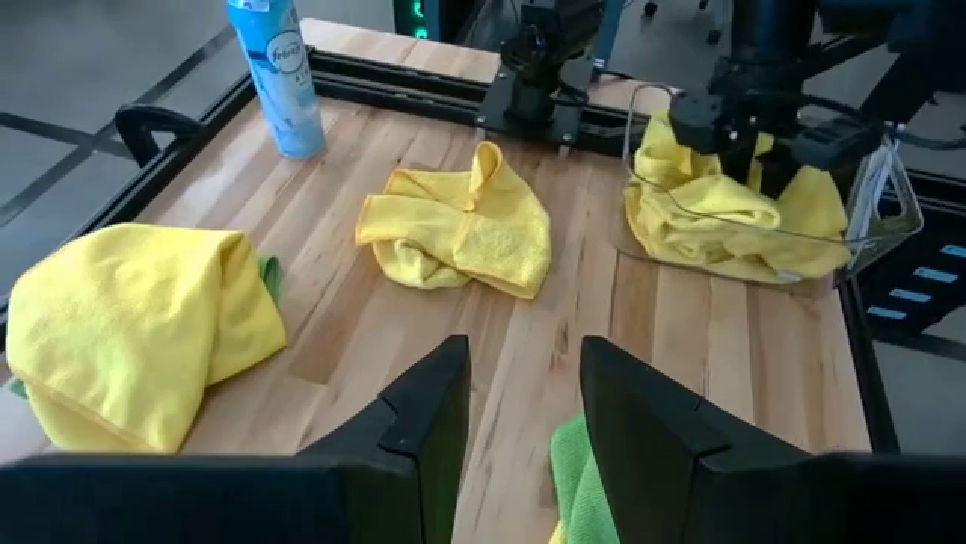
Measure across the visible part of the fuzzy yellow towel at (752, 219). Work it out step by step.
Real size ≈ 21.1 cm
Opposite edges: (648, 181), (850, 256)
Size in the image = √((850 - 648)² + (256 - 181)²) = 215 px
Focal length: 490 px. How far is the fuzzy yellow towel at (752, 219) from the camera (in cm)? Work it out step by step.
Distance from the camera = focal length · real size / size in the image = 490 · 21.1 / 215 = 48.1 cm
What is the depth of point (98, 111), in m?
2.004
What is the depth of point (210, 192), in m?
0.537
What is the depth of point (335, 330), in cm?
44.4
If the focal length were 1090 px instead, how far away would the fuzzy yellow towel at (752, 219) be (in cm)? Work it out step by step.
Distance from the camera = focal length · real size / size in the image = 1090 · 21.1 / 215 = 107.0 cm
